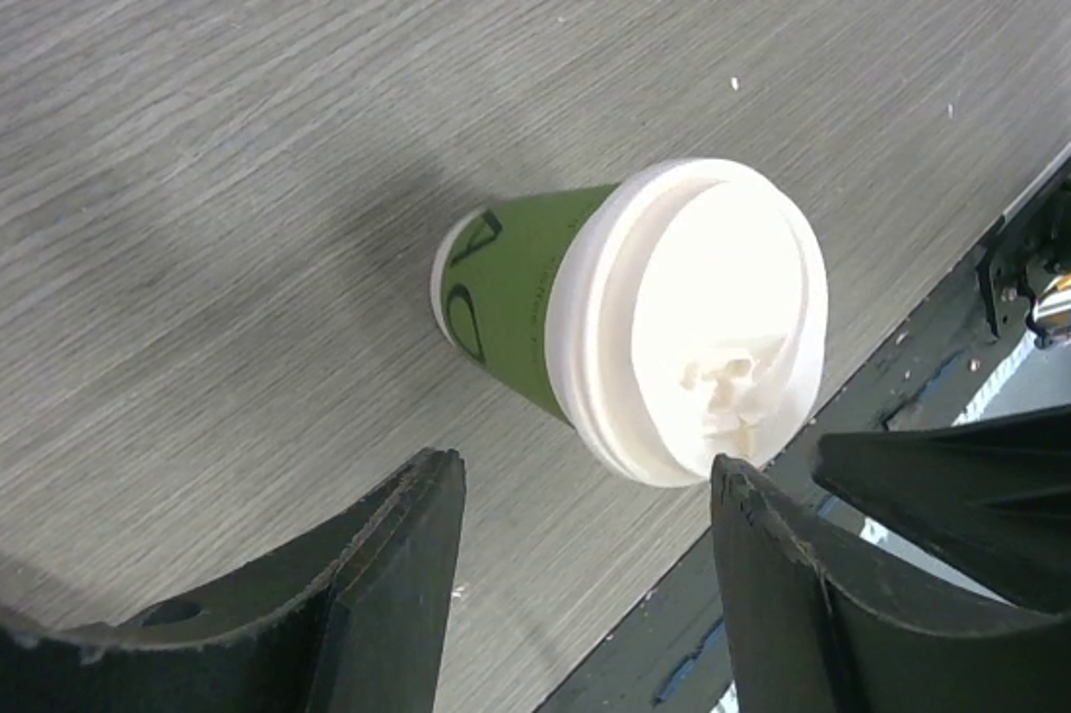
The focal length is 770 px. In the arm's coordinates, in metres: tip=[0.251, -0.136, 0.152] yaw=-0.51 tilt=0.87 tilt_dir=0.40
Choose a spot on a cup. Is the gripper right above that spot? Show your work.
Cup: pixel (648, 307)
Going straight down, the gripper lands at: (342, 346)
Offset right in the image ≈ 0.033 m
Offset up in the image ≈ 0.025 m
Image right, in the arm's axes = (cos(yaw), sin(yaw)) = (cos(-0.51), sin(-0.51)) = (0.873, -0.488)
Image up, in the arm's axes = (-sin(yaw), cos(yaw)) = (0.488, 0.873)
Move = offset right × image right + offset up × image up = 0.033 × (0.873, -0.488) + 0.025 × (0.488, 0.873) = (0.041, 0.006) m
New position = tip + move = (0.251, -0.136) + (0.041, 0.006) = (0.292, -0.130) m
Length of the move = √(0.041² + 0.006²) = 0.041 m
Lined up (within 0.02 m)? 0.041 ≥ 0.02, so no
